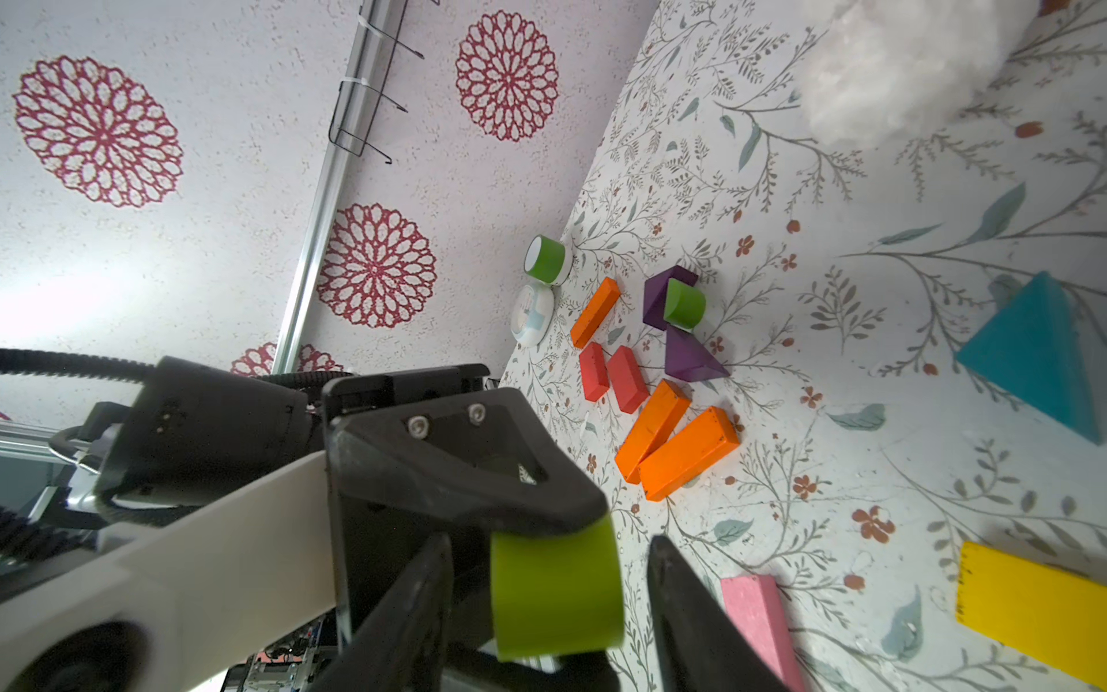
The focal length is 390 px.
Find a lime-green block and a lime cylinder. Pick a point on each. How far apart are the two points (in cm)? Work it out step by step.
Lime-green block: at (555, 578), depth ≈ 8.5 cm
Lime cylinder: at (548, 263), depth ≈ 58.9 cm
Gap across the image ≈ 15.7 cm
Depth gap = 58.9 − 8.5 = 50.4 cm
Distance = √(gap across the image² + depth gap²) = √(15.7² + 50.4²) = 52.8 cm
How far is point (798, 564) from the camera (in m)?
0.221
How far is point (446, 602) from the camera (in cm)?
9.3
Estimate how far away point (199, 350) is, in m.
0.661
